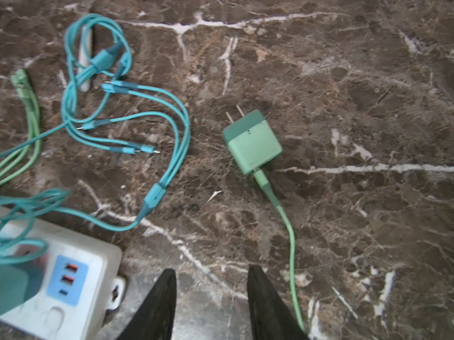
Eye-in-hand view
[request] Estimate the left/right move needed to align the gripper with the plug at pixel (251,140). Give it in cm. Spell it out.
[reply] four centimetres to the right
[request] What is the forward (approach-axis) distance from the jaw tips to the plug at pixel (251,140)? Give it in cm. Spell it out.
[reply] eleven centimetres
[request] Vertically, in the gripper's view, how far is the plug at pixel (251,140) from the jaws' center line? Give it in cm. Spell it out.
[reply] three centimetres up
